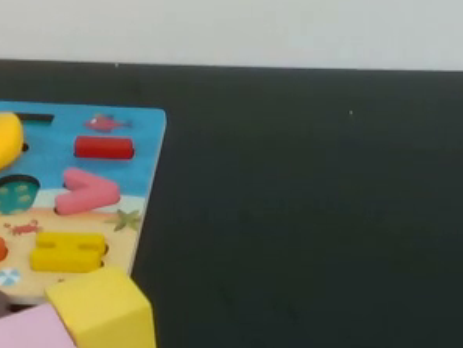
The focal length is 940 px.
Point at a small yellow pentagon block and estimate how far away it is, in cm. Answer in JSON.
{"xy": [106, 312], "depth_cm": 38.7}
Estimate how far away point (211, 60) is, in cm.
63.0
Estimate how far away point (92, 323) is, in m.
0.382
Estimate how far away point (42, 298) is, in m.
0.437
